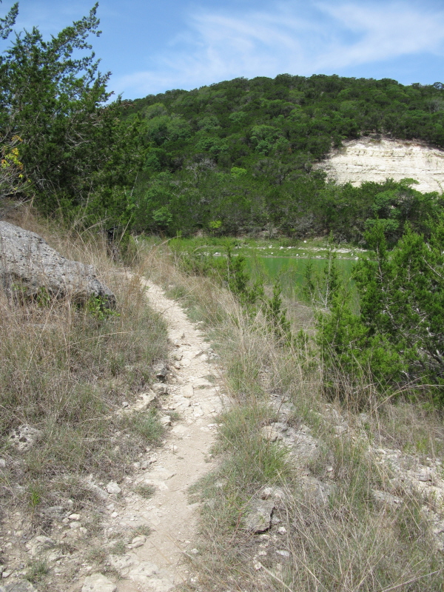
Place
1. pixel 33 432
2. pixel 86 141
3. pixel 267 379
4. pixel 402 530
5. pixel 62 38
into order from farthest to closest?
pixel 62 38, pixel 86 141, pixel 267 379, pixel 33 432, pixel 402 530

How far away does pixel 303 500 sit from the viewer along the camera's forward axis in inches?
96.6

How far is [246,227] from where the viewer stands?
125 feet

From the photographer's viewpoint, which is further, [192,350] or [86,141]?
[86,141]

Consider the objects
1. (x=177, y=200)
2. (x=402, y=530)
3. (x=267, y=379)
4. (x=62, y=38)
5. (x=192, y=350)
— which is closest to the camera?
(x=402, y=530)

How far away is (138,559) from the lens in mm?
2234

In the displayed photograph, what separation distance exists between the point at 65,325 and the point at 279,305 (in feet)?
10.1

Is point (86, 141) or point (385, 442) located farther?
point (86, 141)

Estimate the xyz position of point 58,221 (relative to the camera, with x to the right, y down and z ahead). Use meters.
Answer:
(-2.99, -1.35, 8.20)

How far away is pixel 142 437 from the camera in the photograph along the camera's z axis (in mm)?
3240

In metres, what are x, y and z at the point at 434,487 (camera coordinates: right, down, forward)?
(1.38, 1.24, 2.92)

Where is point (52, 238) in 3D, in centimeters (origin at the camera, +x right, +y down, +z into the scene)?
(-244, -82, 647)

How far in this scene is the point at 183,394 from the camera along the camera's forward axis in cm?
416

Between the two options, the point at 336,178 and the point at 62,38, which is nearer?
the point at 62,38

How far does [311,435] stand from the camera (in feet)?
10.7

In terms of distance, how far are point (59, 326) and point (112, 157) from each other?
7499mm

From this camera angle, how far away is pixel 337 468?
2.83m

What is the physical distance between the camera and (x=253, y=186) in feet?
138

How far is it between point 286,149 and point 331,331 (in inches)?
1882

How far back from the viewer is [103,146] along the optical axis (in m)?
10.1

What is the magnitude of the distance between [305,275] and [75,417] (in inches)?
267

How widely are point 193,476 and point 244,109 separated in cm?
6784

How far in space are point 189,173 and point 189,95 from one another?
37155mm
